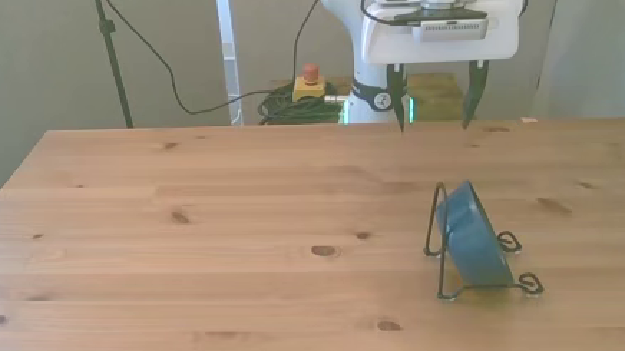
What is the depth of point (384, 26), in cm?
69.8
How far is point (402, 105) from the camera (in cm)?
75.3
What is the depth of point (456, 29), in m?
0.700
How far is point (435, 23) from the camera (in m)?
0.697
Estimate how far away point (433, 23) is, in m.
0.697
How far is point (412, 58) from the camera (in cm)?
71.5
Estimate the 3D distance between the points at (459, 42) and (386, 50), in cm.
9.2
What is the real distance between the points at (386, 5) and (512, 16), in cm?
15.9
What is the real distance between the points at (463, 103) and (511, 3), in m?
0.143
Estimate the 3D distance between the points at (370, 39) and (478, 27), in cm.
13.4
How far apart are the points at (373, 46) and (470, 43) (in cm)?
12.2
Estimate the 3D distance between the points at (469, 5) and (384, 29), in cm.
10.5
